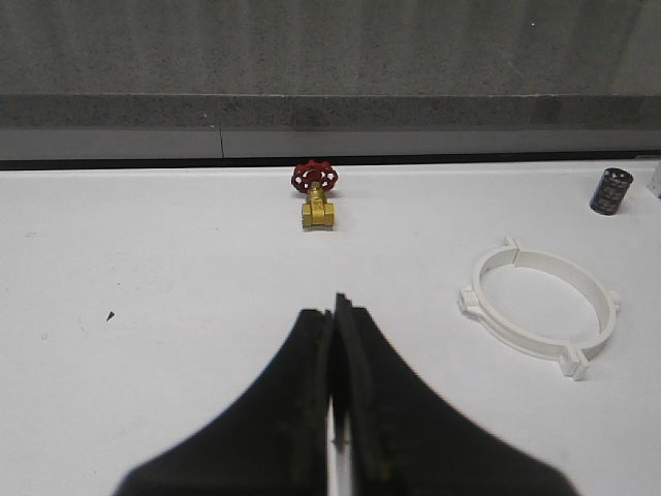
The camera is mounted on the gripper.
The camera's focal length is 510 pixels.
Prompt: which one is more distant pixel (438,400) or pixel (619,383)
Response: pixel (619,383)

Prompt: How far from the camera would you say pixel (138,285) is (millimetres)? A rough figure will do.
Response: 466 mm

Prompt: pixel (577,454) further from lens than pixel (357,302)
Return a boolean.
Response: false

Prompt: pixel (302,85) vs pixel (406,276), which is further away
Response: pixel (302,85)

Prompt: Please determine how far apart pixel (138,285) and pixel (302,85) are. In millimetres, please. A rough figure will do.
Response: 284 mm

